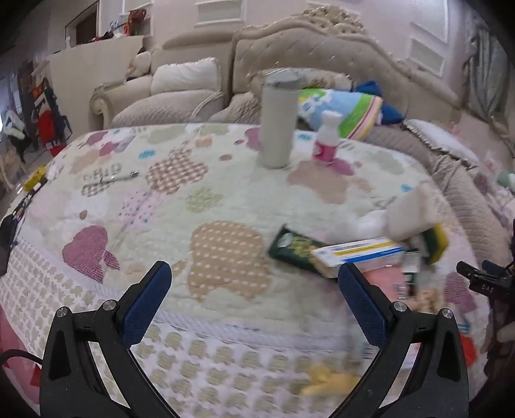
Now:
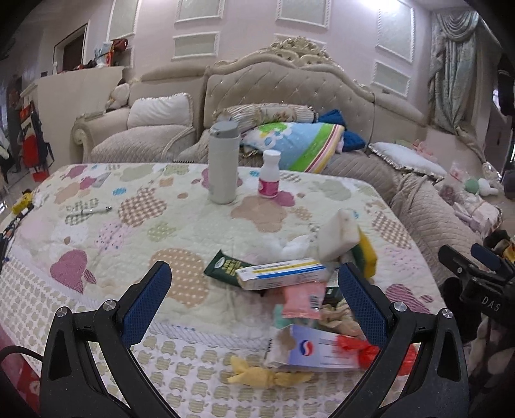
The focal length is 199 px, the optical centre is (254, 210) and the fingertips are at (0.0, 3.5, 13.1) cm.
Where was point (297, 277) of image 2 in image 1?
[380, 261]
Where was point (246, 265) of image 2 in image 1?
[320, 245]
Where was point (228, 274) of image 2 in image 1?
[296, 255]
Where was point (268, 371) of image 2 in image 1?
[349, 377]
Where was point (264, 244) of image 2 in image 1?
[337, 219]
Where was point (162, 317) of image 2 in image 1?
[212, 314]
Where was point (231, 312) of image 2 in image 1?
[303, 304]
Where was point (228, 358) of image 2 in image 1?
[303, 364]
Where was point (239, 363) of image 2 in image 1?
[319, 371]
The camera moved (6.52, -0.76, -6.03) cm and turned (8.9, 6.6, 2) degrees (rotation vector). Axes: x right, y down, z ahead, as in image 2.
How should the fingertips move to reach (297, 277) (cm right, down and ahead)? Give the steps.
Match in image 1: (380, 261)
Lens distortion: too large to triangulate
Depth by eye ≈ 25.2 cm
Right of the camera ≈ 5.8 cm
Down from the camera ≈ 9.1 cm
Offset = (right, down, depth) - fingertips = (5.8, 9.1, 25.2) - (0.0, 3.5, 13.1) = (5.8, 5.6, 12.1) cm
Would the fingertips close on that exact spot? no
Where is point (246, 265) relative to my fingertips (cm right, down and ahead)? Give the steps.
Match in image 1: (320, 245)
Lens distortion: small
Corrected for the turn = (320, 245) rotated by (-8.9, -6.6, -2) degrees = (299, 274)
Disparity in x = 299 - 246 = 53 px
Pixels from centre = 299 - 254 = 45 px
Depth = (focal length · move right - pixels from centre · move ahead) / disparity = (199 · 6.52 - 45 · (-6.03)) / 53 = (1297.48 - (-271.35)) / 53 = 1568.83 / 53 = 29.6 cm
Right of the camera ≈ -1.3 cm
Down from the camera ≈ 8.5 cm
Offset = (right, down, depth) - fingertips = (-1.3, 8.5, 29.6) - (0.0, 3.5, 13.1) = (-1.3, 5.0, 16.5) cm
Would the fingertips close on that exact spot? no
